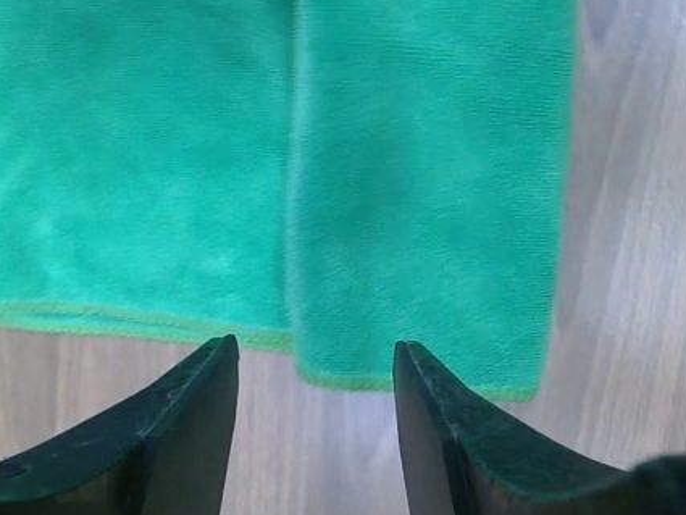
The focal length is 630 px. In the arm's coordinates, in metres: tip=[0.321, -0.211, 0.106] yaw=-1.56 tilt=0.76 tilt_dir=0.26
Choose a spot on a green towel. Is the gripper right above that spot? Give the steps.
Green towel: at (58, 126)
Going straight down, the gripper lands at: (359, 305)
Offset right in the picture ≈ -0.121 m
Offset up in the picture ≈ 0.061 m
Picture right, in the arm's axes = (cos(yaw), sin(yaw)) = (cos(-1.56), sin(-1.56)) = (0.011, -1.000)
Picture up, in the arm's axes = (-sin(yaw), cos(yaw)) = (1.000, 0.011)
Move = offset right × picture right + offset up × picture up = -0.121 × (0.011, -1.000) + 0.061 × (1.000, 0.011) = (0.060, 0.122) m
New position = tip + move = (0.321, -0.211) + (0.060, 0.122) = (0.381, -0.089) m
Length of the move = √(0.060² + 0.122²) = 0.136 m
Lined up (within 0.02 m)? 0.136 ≥ 0.02, so no
